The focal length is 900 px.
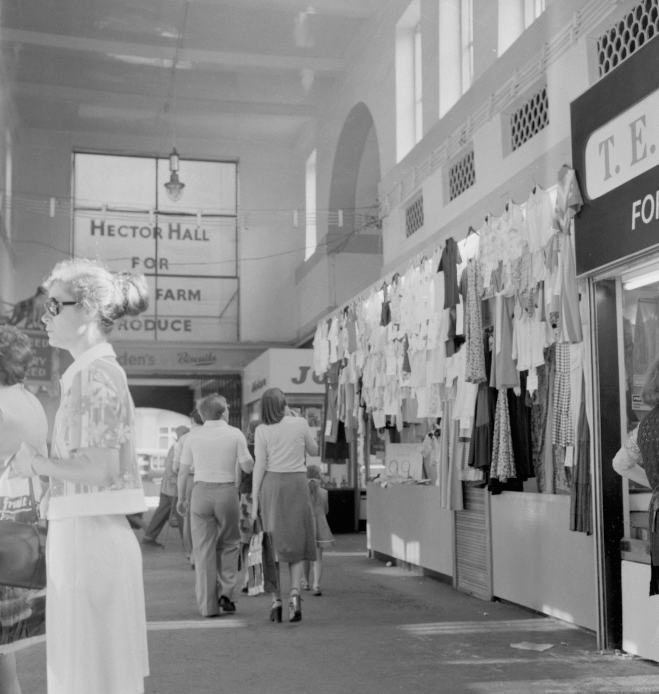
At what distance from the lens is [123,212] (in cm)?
934

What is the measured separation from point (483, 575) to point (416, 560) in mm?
1534

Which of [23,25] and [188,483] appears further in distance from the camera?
[23,25]

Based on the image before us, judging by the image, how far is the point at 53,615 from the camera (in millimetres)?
1975

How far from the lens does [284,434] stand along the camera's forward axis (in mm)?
5414

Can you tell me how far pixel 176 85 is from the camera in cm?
991

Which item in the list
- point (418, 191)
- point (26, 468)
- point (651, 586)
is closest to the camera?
point (26, 468)

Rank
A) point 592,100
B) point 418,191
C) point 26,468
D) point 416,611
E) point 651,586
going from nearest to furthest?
point 26,468 < point 651,586 < point 592,100 < point 416,611 < point 418,191

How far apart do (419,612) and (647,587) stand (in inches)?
76.3

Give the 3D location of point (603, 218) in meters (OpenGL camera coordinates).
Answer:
(1.32, 0.62, -4.35)

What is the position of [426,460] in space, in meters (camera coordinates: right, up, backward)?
(0.88, -1.03, -8.18)

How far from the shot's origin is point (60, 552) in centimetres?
198

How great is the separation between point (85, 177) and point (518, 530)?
5916mm

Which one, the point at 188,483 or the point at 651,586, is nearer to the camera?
the point at 651,586

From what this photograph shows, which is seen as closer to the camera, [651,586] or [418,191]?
[651,586]

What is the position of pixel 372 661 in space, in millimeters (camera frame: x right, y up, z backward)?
(209, -1515, -4344)

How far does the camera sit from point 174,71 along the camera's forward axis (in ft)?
32.1

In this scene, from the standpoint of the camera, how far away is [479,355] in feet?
19.1

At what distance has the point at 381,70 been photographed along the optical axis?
9.51 meters

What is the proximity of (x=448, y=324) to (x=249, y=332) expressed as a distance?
17.6ft

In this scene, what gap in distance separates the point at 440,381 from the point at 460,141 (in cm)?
227

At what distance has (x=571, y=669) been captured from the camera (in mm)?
4109

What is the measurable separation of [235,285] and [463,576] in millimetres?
5169
